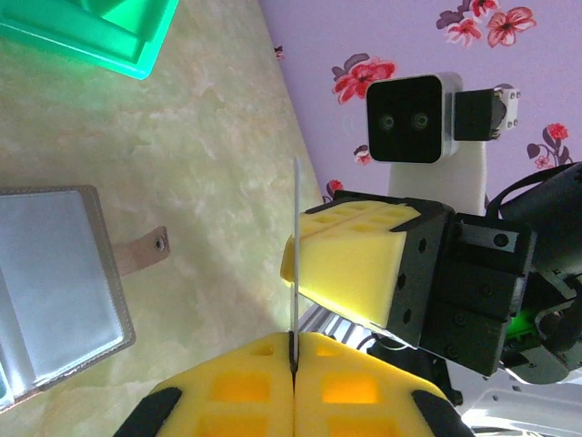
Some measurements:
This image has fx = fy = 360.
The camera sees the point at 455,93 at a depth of 167mm.
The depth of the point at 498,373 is 343mm.
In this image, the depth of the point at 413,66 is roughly 625mm.
